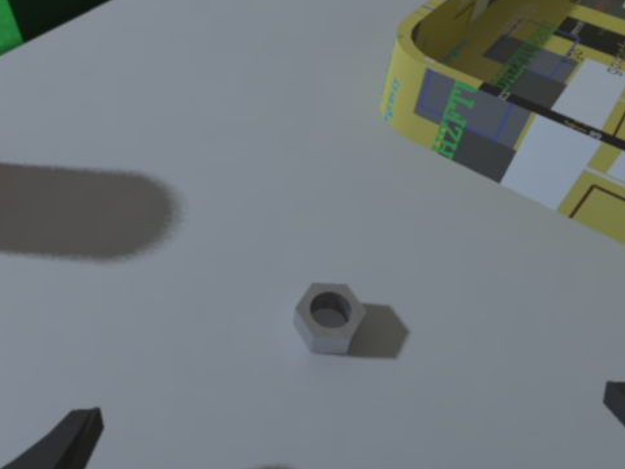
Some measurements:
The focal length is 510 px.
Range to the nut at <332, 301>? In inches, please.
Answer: The z-distance from the camera to the nut at <332, 301> is 5.4 in.
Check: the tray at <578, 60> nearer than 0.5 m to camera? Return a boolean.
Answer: True
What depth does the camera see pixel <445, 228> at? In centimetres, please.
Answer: The camera is separated from pixel <445, 228> by 16.4 cm.
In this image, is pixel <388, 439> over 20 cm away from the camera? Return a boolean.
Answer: False
